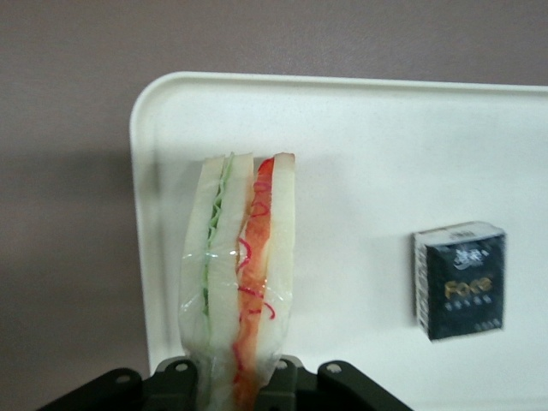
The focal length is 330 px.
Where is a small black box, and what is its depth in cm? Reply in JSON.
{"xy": [459, 280], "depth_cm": 22.5}
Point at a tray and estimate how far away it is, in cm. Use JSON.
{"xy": [360, 128], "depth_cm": 21.6}
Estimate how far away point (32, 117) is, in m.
0.200
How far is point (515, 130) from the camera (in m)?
0.225
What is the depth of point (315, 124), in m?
0.213
